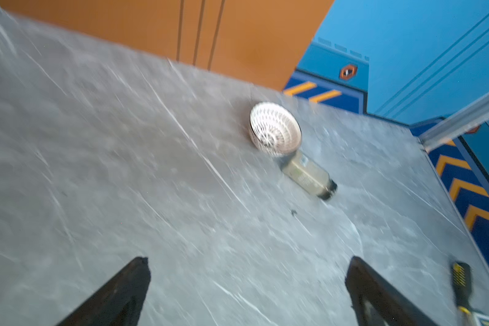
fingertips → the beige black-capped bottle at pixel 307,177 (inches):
13.0
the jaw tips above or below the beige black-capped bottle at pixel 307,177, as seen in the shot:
below
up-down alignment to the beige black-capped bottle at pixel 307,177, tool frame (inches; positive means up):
-5.4
